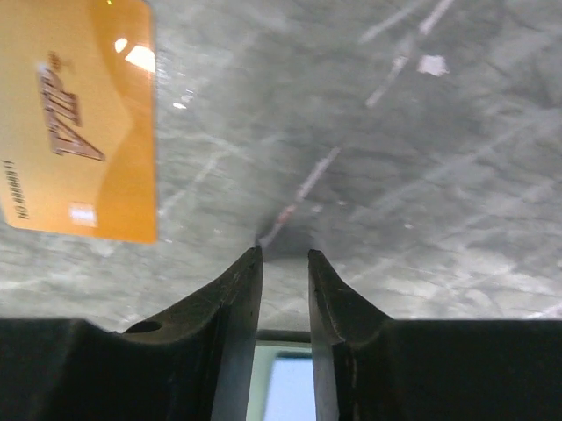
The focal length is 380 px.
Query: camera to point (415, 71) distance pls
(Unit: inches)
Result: 4.3 inches, roughly.
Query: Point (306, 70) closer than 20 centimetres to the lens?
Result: yes
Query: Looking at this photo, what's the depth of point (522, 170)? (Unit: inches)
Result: About 5.1 inches from the camera.
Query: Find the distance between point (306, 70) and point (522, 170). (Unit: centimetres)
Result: Roughly 8.5 centimetres.
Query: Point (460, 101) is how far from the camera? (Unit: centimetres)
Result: Point (460, 101) sits about 11.5 centimetres away.
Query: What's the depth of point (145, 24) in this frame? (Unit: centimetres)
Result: Around 10.3 centimetres.
